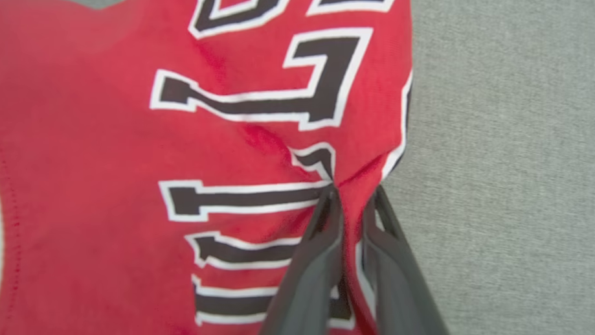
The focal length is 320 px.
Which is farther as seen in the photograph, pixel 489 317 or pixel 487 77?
pixel 487 77

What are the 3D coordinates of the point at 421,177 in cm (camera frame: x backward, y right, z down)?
(-14.7, 6.0, 0.5)

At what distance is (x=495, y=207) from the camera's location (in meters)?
0.15

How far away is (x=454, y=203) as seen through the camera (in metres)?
0.15

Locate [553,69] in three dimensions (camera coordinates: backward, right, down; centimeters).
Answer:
(-16.6, 14.9, -5.8)

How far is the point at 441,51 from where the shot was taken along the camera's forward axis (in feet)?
0.53

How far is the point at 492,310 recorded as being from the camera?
0.14 m

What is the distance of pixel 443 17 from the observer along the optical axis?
16.6cm

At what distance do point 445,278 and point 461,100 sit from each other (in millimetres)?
90

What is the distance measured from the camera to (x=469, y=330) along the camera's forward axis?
5.45 inches

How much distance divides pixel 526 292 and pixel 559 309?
0.071ft

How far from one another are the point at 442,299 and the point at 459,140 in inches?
3.02

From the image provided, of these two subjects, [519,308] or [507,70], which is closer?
[519,308]

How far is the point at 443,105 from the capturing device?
0.15m

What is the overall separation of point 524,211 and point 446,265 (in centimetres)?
5.2

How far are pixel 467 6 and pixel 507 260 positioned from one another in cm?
14.1

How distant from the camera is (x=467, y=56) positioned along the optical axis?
6.40 inches

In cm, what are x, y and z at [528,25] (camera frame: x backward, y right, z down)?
(-17.1, 13.7, -8.5)

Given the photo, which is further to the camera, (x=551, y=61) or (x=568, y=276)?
(x=551, y=61)

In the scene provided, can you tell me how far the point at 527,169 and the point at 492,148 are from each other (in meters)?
0.02

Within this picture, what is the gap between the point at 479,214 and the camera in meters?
0.15
